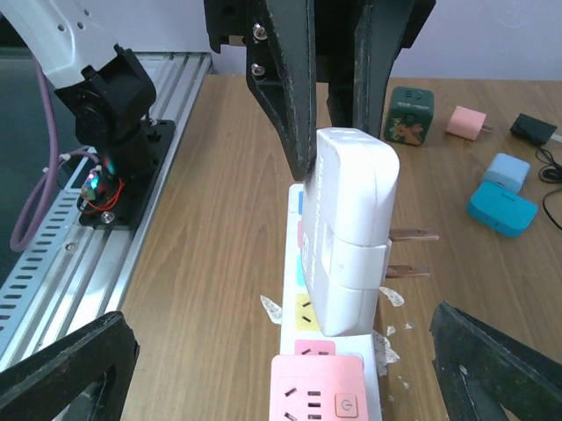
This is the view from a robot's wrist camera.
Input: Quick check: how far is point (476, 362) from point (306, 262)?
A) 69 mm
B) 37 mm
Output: A) 69 mm
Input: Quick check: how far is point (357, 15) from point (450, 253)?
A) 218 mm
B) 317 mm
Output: B) 317 mm
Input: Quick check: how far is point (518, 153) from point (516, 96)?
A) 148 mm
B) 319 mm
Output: A) 148 mm
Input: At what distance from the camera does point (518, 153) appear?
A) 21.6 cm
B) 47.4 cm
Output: B) 47.4 cm
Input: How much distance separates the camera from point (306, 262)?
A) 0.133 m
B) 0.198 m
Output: A) 0.133 m
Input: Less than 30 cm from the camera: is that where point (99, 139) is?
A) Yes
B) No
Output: B) No
